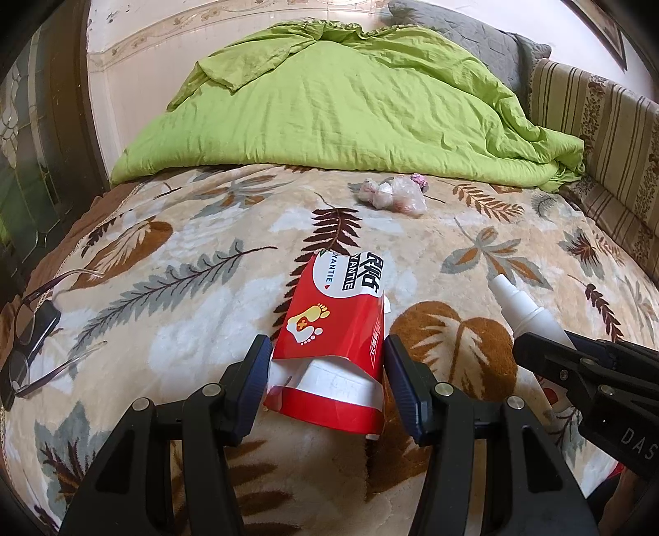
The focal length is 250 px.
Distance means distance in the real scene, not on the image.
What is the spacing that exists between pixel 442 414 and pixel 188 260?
0.262 metres

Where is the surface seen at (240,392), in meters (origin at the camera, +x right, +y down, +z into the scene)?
(-0.029, 0.040, 0.075)

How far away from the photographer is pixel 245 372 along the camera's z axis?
87 mm

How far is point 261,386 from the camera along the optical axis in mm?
93

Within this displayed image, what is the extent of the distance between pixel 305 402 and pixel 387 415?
2.69 inches

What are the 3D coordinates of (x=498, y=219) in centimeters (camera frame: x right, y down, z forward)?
(27.7, -9.0, 33.6)

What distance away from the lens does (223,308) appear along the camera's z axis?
7.55 inches

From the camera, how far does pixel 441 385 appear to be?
0.077m

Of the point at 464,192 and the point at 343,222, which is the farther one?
the point at 464,192

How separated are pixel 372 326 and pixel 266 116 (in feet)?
1.557

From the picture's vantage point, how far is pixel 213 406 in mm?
68

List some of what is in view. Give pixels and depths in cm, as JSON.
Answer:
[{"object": "green quilt", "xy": [349, 111], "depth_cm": 43.7}, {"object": "torn red carton", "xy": [330, 330], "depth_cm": 10.5}]

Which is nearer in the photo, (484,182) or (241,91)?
(241,91)

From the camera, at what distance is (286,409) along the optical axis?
9.0 centimetres

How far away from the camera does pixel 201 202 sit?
341mm

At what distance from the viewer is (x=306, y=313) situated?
0.382 ft

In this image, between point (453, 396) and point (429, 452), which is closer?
point (453, 396)

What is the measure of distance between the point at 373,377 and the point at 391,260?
171 mm
